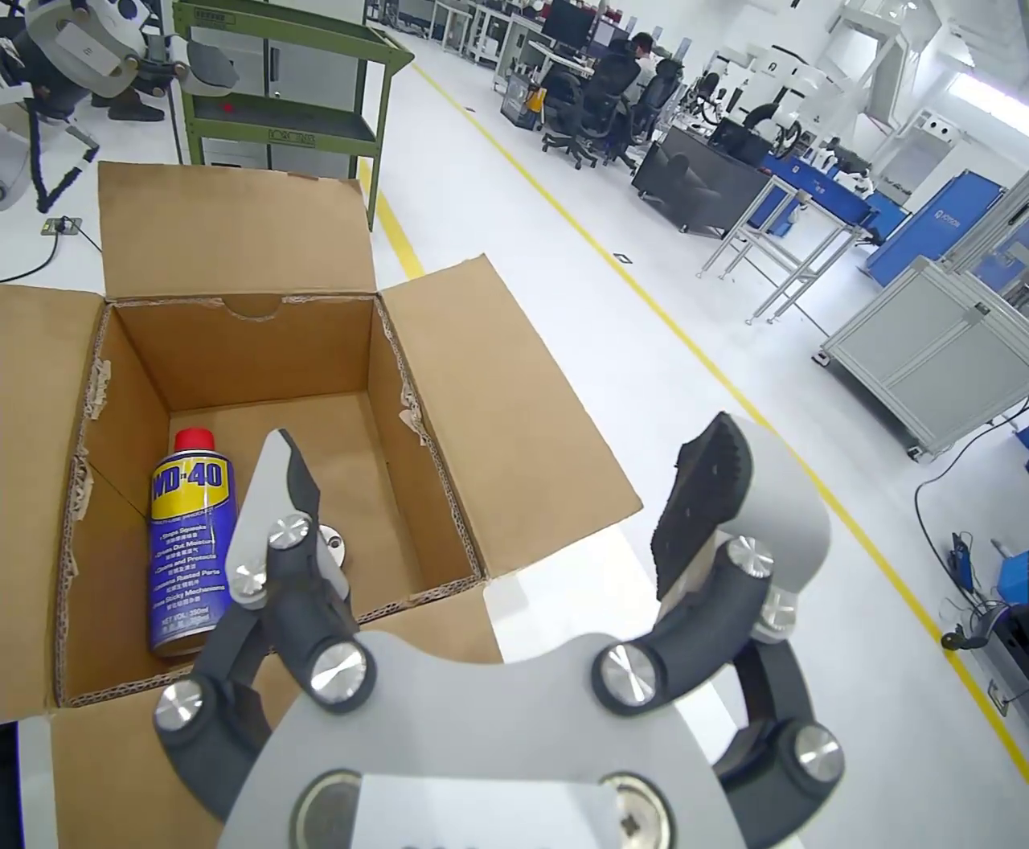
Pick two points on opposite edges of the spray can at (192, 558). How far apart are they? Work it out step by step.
True size ≈ 20.2 cm
Edge pixels: (190, 653), (195, 428)
Size in the image = √((195 − 190)² + (653 − 428)²) = 225 px
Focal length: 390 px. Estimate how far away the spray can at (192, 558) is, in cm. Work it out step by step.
Depth = focal length × true size ÷ size in the image = 390 × 20.2 ÷ 225 = 35.0 cm
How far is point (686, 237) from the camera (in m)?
3.488
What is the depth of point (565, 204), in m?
3.004
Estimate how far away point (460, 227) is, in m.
2.206
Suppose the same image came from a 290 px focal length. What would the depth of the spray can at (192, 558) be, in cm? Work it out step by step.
Depth = focal length × true size ÷ size in the image = 290 × 20.2 ÷ 225 = 26.0 cm
